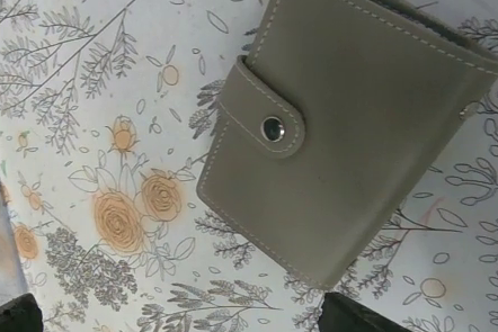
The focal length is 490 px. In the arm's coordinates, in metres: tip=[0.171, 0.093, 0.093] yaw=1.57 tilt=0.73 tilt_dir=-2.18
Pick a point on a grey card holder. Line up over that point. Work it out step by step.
Grey card holder: pixel (359, 79)
Going straight down, the gripper lands at: (286, 216)
Error right in the image ≈ 0.021 m
Error up in the image ≈ 0.057 m
Image right, in the arm's axes = (cos(yaw), sin(yaw)) = (cos(1.57), sin(1.57)) = (0.001, 1.000)
Image up, in the arm's axes = (-sin(yaw), cos(yaw)) = (-1.000, 0.001)
Move = error right · image right + error up · image up = 0.021 · (0.001, 1.000) + 0.057 · (-1.000, 0.001) = (-0.057, 0.021) m
New position = tip + move = (0.171, 0.093) + (-0.057, 0.021) = (0.114, 0.114) m
Distance to move = √((-0.057)² + 0.021²) = 0.061 m
Lined up before the move (within 0.02 m)? 0.061 ≥ 0.02, so no
